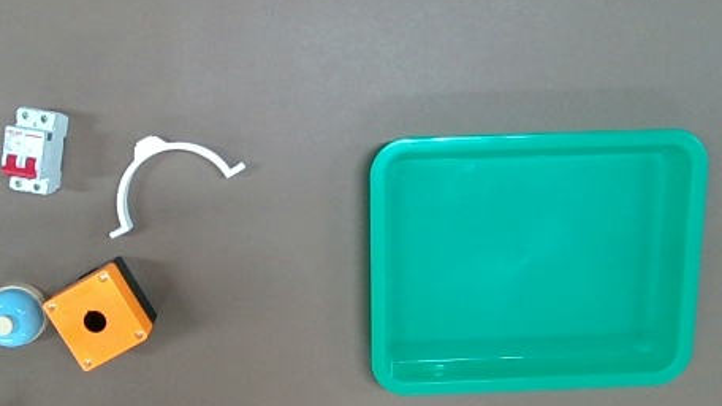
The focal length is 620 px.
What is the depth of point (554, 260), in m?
0.64
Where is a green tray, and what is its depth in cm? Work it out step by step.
Pixel: (535, 257)
Opposite edges: (371, 267), (700, 257)
Span in the image = sqrt((700 - 371)^2 + (267 - 257)^2) = 329 px
Real span: about 33.4 cm
Distance = focal length * real span / span in the image = 620 * 33.4 / 329 = 62.9 cm
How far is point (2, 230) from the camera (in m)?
0.63
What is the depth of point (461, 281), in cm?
63.8
